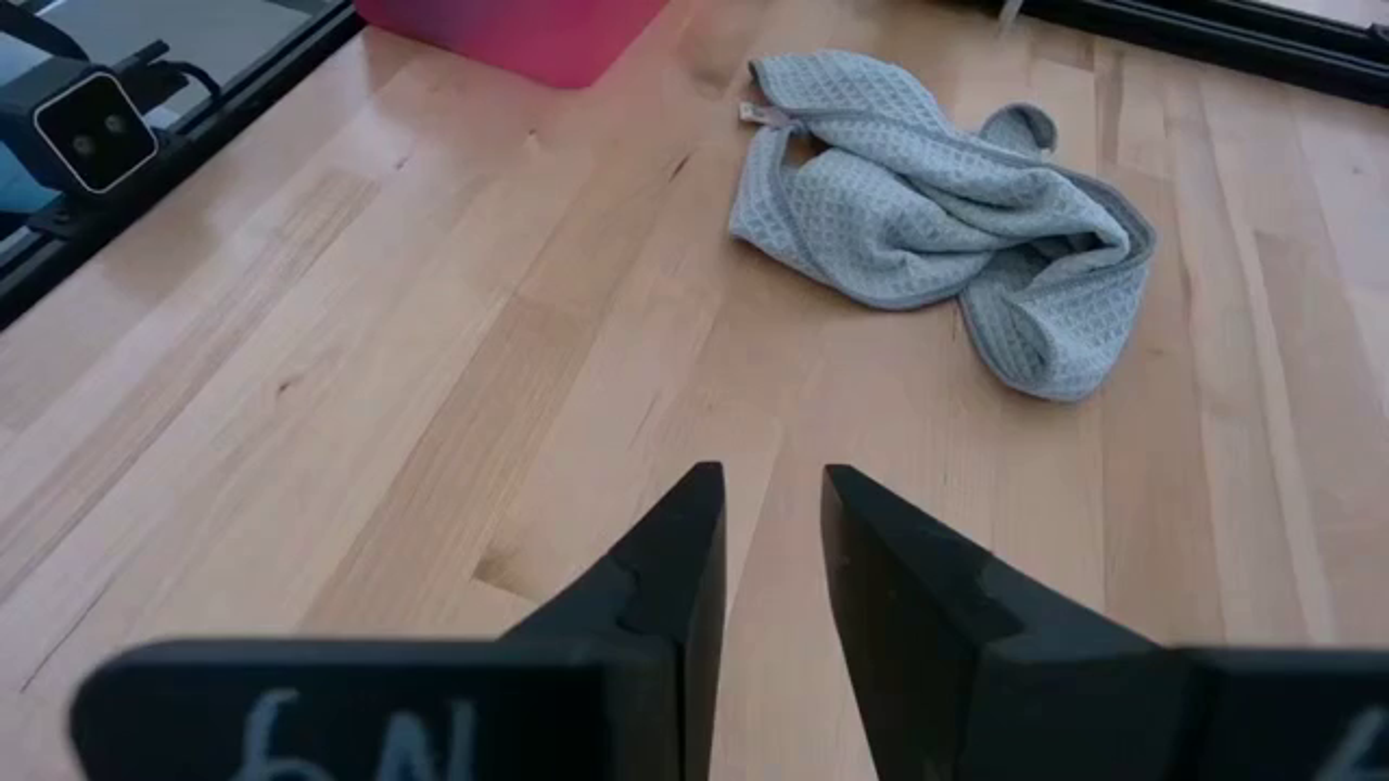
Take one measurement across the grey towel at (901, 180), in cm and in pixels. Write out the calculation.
Physical span: about 22.8 cm
Edge pixels: (771, 110), (1135, 307)
Span in the image = sqrt((1135 - 771)^2 + (307 - 110)^2) = 414 px
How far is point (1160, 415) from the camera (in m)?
0.329
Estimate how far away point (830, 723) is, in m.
0.240
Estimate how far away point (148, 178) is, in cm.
34.3
